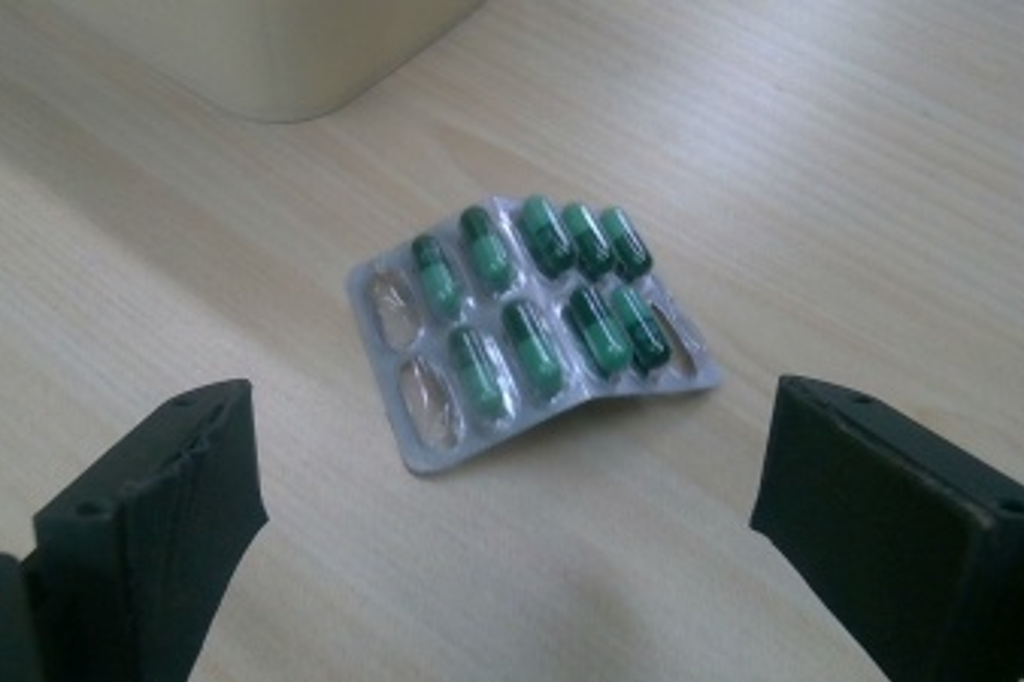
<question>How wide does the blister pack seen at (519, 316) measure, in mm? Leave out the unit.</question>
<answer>75</answer>
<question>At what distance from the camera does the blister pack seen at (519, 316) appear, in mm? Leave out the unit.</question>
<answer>139</answer>
